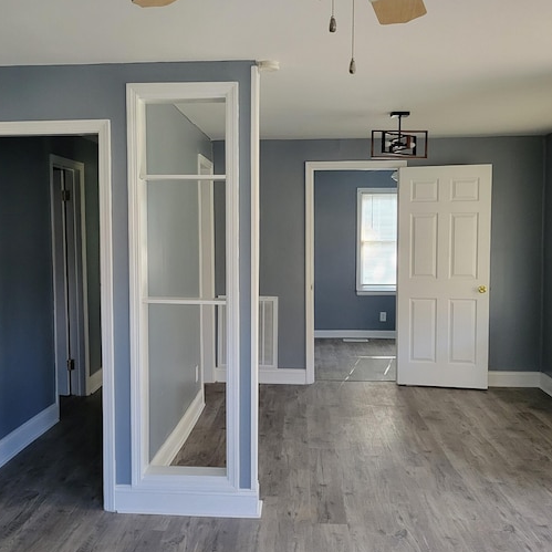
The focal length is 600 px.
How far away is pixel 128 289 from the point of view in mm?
2919

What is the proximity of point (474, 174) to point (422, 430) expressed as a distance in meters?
2.32

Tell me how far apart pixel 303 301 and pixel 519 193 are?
2188mm

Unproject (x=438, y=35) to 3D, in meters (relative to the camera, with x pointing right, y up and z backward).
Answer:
(0.69, 1.02, -2.57)

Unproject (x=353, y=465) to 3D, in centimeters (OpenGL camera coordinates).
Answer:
(48, -117, -369)

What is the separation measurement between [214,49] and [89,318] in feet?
10.8

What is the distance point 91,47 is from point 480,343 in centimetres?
415

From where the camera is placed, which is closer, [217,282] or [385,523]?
[385,523]

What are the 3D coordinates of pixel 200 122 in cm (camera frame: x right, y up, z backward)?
(-59, 121, -468)

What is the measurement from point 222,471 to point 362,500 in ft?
2.55

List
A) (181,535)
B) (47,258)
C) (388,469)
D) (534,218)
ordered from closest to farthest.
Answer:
(181,535), (388,469), (47,258), (534,218)

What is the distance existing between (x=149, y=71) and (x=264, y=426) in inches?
105

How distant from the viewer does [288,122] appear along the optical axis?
4613 mm

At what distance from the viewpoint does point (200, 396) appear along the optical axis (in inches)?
194

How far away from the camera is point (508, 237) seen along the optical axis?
218 inches

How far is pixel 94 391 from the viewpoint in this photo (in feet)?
17.6

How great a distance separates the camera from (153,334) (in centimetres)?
343

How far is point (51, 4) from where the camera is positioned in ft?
7.02

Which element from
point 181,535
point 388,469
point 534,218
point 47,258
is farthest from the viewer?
point 534,218

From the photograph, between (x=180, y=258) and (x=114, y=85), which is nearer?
(x=114, y=85)

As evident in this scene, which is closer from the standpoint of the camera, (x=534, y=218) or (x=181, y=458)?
(x=181, y=458)

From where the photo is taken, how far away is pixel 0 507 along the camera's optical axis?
306 centimetres

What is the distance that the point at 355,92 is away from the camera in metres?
3.62
